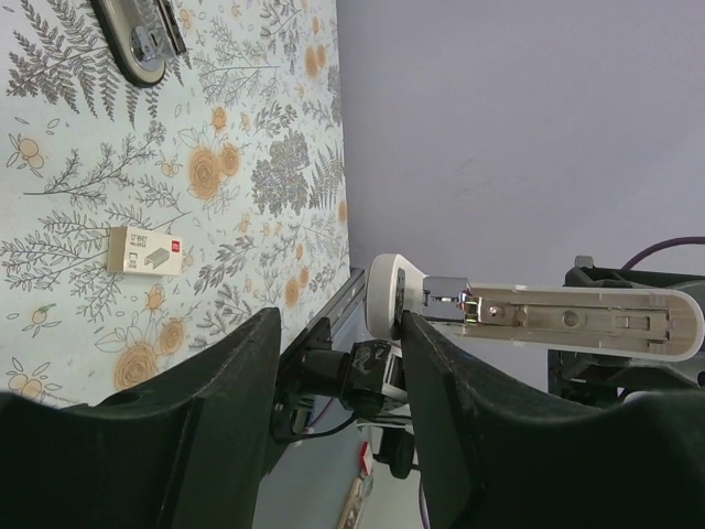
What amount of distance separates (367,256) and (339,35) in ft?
1.24

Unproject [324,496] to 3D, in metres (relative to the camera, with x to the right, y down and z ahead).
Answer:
(-0.033, 0.383, 0.722)

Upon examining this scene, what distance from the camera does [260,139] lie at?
1.507 ft

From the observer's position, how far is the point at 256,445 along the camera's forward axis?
10.8 centimetres

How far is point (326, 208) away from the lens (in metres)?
0.65

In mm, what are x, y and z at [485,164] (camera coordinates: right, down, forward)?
(228, -167, 694)

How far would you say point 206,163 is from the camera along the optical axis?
37.8cm

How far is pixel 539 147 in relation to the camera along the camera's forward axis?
66.0 centimetres

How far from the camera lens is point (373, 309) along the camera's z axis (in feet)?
0.45

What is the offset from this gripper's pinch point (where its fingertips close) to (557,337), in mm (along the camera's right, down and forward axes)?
(96, 13, 40)

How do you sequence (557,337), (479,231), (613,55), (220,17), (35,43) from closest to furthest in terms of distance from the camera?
(557,337)
(35,43)
(220,17)
(613,55)
(479,231)

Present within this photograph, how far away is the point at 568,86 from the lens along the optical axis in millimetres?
621

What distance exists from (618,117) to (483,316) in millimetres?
587

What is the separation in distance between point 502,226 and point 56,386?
65.1 centimetres

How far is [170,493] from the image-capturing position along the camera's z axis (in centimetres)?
6.1

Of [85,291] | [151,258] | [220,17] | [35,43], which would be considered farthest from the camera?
[220,17]

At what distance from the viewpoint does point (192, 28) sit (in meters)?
0.35

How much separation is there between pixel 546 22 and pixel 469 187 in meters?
0.25

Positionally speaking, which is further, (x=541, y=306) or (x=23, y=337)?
(x=23, y=337)

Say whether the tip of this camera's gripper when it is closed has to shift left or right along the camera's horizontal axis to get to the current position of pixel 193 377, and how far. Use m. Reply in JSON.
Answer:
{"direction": "left", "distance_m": 0.029}

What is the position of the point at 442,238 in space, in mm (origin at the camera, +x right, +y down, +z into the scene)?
(173, -53, 760)

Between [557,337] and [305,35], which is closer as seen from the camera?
[557,337]

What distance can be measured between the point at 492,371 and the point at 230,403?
0.06m

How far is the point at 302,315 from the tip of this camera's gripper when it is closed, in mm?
450

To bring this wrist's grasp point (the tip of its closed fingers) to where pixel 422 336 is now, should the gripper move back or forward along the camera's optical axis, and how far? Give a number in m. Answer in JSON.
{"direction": "back", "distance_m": 0.035}

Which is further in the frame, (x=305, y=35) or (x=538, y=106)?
(x=538, y=106)

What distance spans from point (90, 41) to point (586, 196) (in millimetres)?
662
